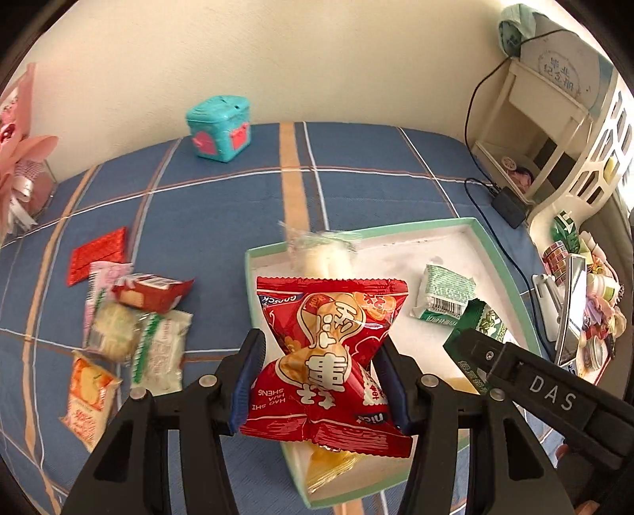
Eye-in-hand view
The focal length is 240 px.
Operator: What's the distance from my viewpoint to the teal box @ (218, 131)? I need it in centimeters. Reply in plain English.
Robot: By my estimate, the teal box @ (218, 131) is 26.9 cm from the camera.
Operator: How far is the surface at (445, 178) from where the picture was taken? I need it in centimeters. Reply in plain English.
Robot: The distance between the lens and the surface at (445, 178) is 35.0 cm.
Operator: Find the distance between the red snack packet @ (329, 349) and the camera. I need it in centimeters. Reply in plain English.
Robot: Measured from the camera, the red snack packet @ (329, 349) is 8.0 cm away.
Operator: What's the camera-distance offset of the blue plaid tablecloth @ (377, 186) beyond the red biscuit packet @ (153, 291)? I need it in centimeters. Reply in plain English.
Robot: The depth gap between the red biscuit packet @ (153, 291) and the farther blue plaid tablecloth @ (377, 186) is 13.3 cm.
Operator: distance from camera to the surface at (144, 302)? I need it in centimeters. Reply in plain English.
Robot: In this image, the depth of the surface at (144, 302) is roughly 17.7 cm.
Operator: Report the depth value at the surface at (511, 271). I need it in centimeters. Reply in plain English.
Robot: The surface at (511, 271) is at a depth of 27.2 cm.
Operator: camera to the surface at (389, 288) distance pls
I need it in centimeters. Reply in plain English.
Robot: The distance from the camera to the surface at (389, 288) is 10.3 cm.
